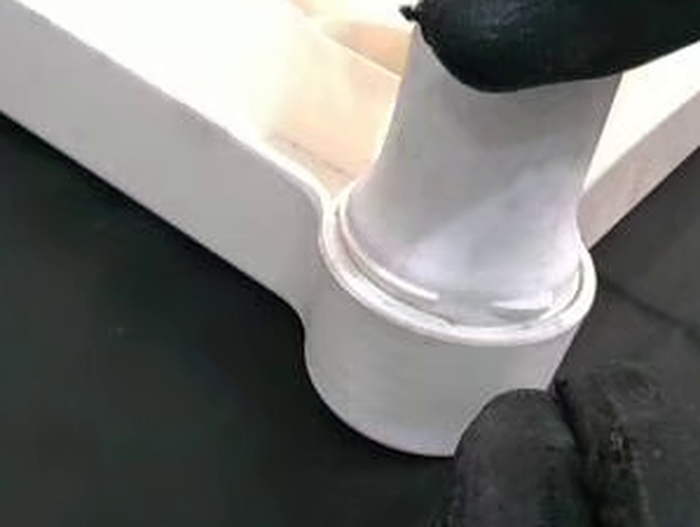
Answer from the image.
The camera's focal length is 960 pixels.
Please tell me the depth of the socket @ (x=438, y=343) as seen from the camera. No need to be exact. 19 cm
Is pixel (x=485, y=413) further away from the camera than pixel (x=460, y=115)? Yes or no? no
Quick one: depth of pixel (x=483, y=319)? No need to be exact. 19 cm
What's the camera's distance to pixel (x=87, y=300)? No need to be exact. 24 cm
